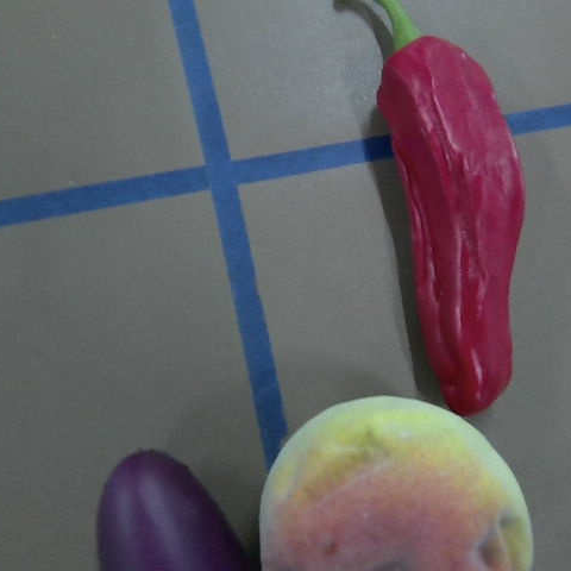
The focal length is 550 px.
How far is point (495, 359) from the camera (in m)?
0.188
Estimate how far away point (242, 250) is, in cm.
20.7
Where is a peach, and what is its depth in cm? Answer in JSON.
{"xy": [386, 482], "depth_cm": 13.4}
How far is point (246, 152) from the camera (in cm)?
21.4
